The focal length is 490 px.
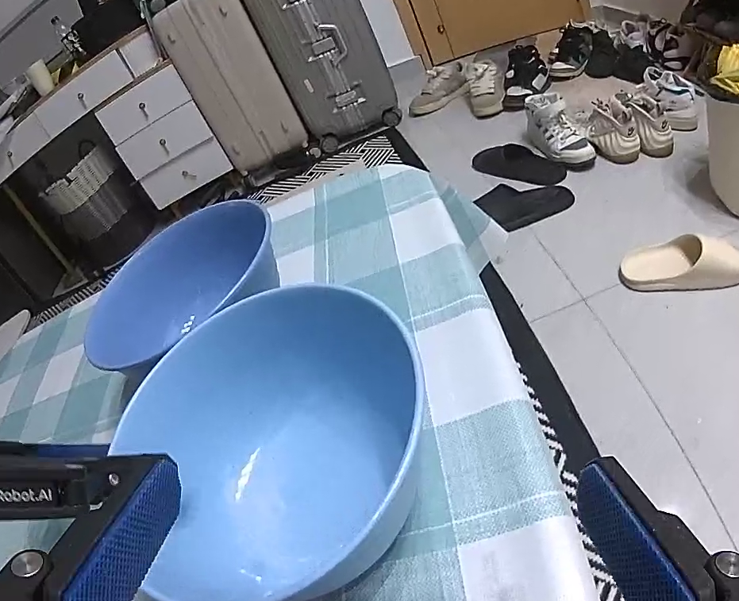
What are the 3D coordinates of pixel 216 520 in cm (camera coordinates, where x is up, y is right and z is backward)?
(-11.8, -8.4, -23.7)

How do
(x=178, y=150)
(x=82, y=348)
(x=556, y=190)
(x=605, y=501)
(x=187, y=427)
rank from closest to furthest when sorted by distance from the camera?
(x=605, y=501) → (x=187, y=427) → (x=82, y=348) → (x=556, y=190) → (x=178, y=150)

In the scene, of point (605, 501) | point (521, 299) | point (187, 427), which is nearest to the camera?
point (605, 501)

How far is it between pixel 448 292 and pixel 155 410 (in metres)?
0.21

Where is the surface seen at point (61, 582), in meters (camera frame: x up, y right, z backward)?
(-0.048, -0.054, -0.061)

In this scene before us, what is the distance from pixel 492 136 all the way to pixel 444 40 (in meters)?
0.91

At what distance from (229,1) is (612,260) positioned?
1.37m

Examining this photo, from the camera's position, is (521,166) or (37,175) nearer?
(521,166)

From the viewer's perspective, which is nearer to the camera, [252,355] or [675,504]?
[252,355]

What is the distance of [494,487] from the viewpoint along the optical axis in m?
0.23

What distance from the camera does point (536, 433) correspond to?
9.54 inches

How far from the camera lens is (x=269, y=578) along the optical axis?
0.21 m

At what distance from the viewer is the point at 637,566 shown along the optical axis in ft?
0.25

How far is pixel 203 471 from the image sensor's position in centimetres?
25.3

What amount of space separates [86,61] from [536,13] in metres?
1.95

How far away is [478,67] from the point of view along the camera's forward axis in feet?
5.05

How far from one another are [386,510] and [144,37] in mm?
1749

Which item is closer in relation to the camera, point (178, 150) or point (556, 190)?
point (556, 190)

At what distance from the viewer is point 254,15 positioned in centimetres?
139.1

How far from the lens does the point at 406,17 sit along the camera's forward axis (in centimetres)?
189.7

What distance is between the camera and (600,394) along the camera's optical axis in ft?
2.33

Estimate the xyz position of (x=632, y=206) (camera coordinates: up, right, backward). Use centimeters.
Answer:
(21.8, 59.1, -97.5)

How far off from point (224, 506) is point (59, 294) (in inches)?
83.66
